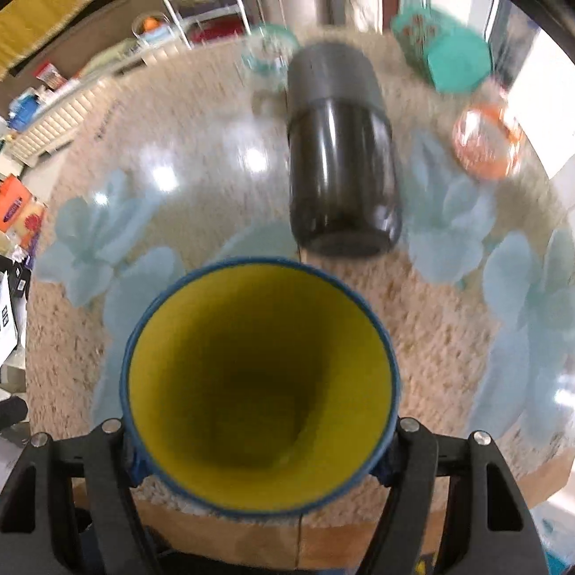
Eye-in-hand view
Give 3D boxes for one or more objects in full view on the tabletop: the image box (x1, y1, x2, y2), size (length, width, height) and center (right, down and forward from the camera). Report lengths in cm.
- black bottle: [288, 42, 402, 257]; [16.5, 6.3, 7.3]; [3.7, -10.0, 16.8] cm

